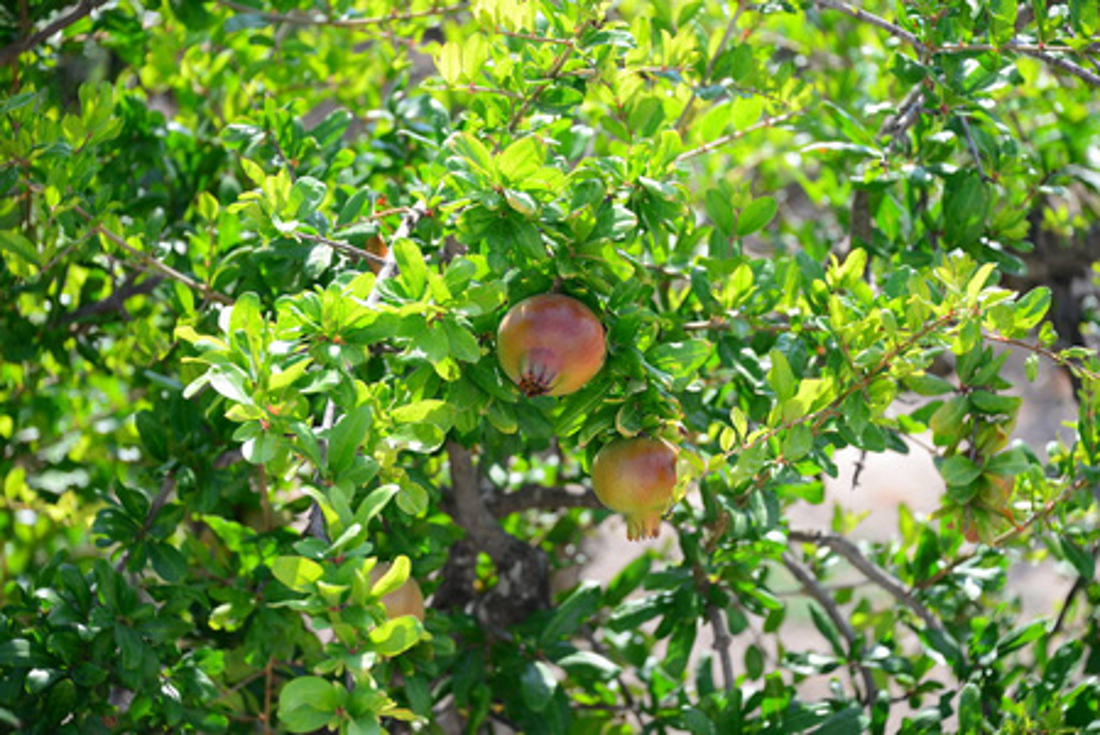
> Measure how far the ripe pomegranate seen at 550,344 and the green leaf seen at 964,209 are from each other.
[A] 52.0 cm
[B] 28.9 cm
[A]
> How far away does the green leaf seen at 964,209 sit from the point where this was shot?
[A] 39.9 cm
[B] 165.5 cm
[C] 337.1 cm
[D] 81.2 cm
[B]
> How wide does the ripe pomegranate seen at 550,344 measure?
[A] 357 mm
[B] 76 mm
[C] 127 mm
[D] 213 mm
[B]
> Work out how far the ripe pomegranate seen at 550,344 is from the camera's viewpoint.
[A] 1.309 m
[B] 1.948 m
[A]
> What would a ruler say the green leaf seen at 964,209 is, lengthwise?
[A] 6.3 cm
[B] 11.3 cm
[A]
